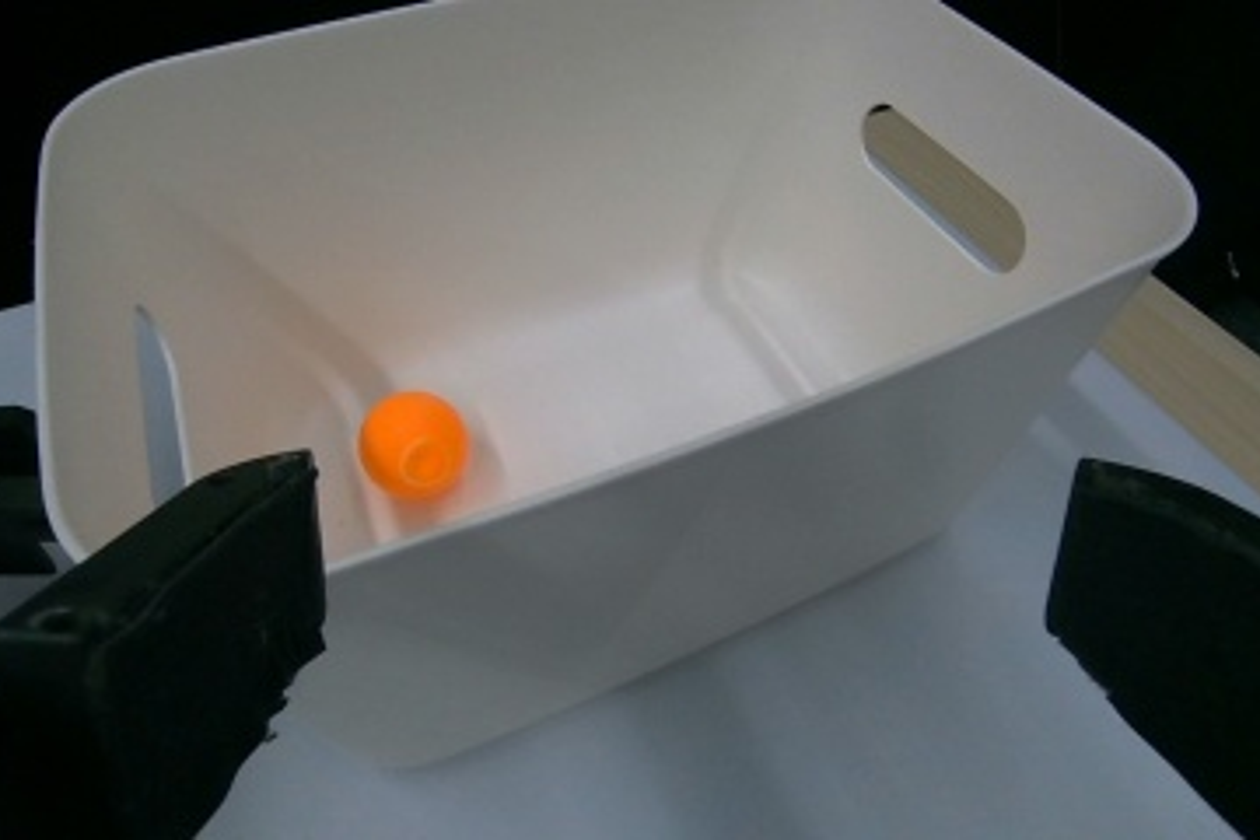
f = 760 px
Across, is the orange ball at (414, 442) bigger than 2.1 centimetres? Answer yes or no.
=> Yes.
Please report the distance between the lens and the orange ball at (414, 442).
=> The depth is 28.6 centimetres.
